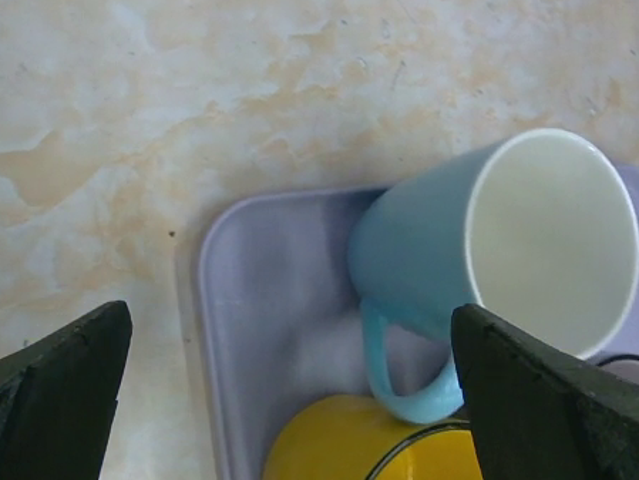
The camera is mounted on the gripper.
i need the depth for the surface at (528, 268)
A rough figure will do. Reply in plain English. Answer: The z-distance from the camera to the surface at (528, 268) is 0.24 m.
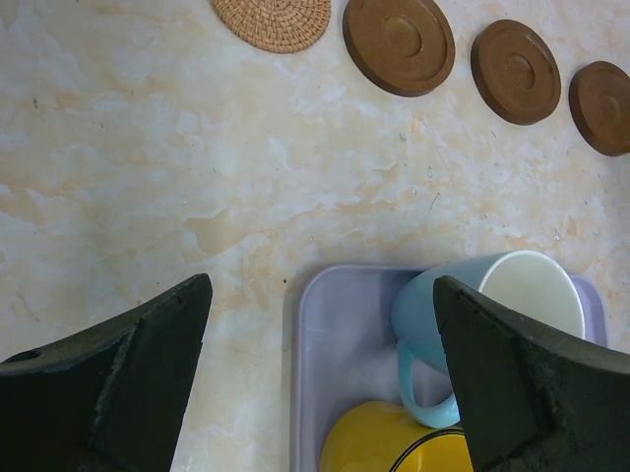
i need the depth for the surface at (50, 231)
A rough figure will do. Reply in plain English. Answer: The z-distance from the camera to the surface at (50, 231) is 0.23 m.
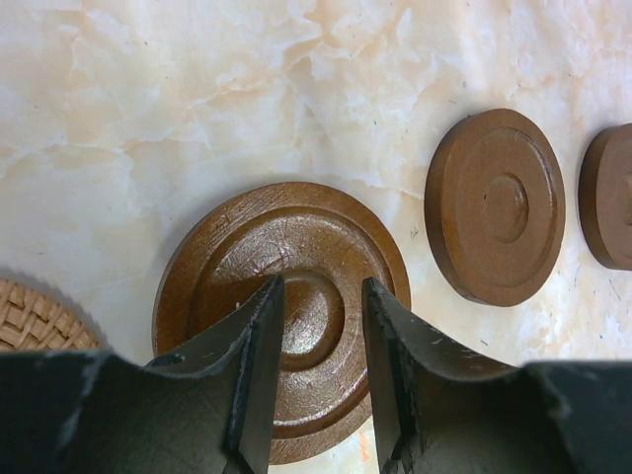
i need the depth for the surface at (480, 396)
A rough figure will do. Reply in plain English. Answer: The z-distance from the camera to the surface at (480, 396) is 0.04 m.
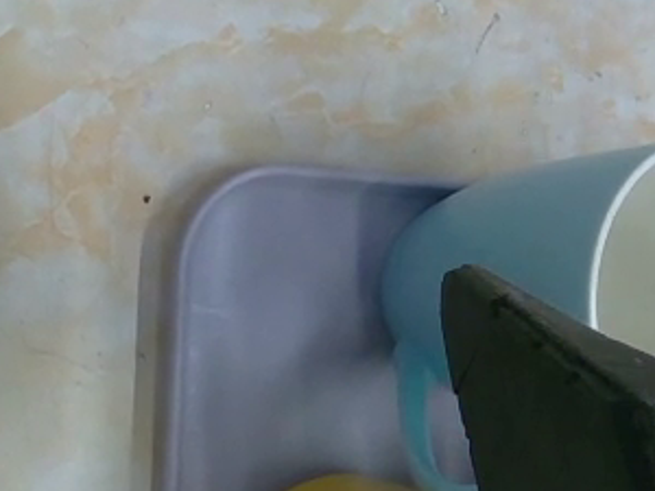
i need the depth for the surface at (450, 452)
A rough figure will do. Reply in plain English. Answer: The z-distance from the camera to the surface at (450, 452) is 0.31 m.
